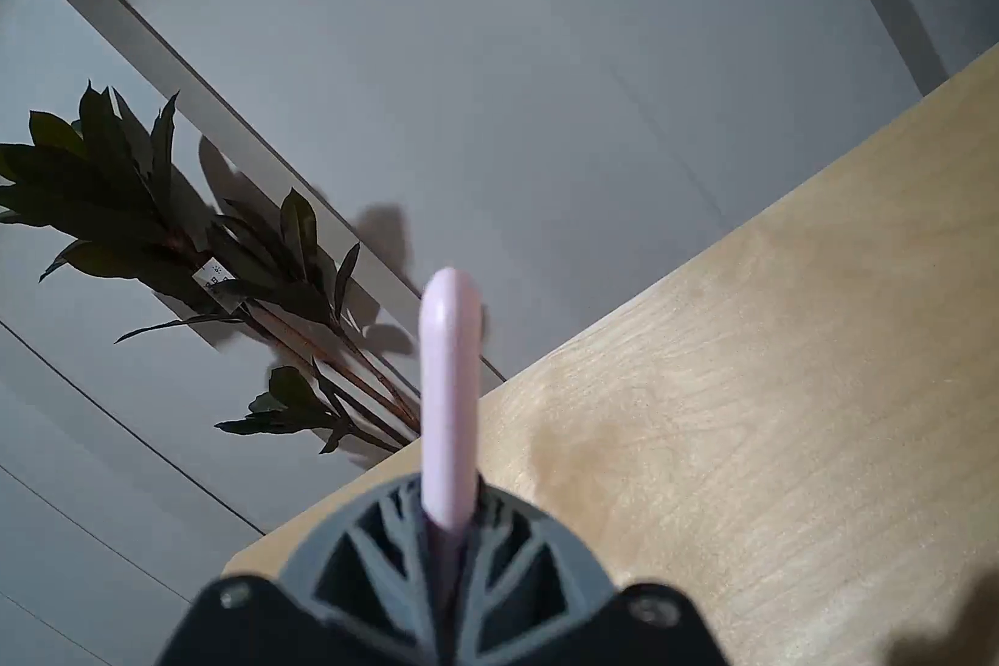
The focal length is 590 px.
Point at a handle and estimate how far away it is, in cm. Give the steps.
Position in the image: (445, 389)
Edges: (445, 531), (452, 268)
Span in pixels = sqrt((452 - 445)^2 + (531 - 268)^2) = 263 px
Physical span: about 4.5 cm
Distance = focal length * physical span / span in pixels = 590 * 4.5 / 263 = 10.1 cm
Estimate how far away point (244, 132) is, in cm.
152.5
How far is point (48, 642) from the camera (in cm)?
186.6
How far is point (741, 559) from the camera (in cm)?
23.0
